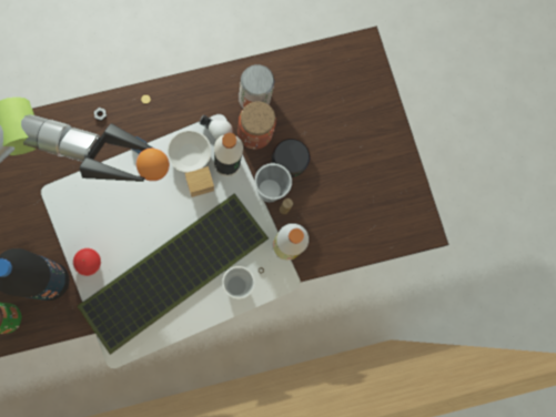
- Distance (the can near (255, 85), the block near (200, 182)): 0.24 m
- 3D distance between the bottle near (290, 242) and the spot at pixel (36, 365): 1.17 m
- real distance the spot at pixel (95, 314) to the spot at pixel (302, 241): 0.48 m
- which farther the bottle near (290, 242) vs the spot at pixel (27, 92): The spot at pixel (27, 92)
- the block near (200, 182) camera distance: 1.27 m
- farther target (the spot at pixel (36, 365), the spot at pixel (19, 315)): The spot at pixel (36, 365)
